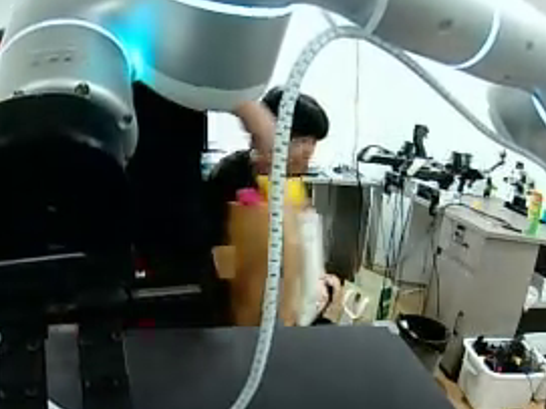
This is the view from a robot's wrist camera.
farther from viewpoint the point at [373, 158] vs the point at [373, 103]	The point at [373, 103]
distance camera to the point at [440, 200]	2.08 m
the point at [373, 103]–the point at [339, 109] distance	0.27 m
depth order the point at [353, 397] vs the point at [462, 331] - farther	The point at [462, 331]
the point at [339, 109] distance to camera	2.92 m
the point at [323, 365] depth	0.55 m
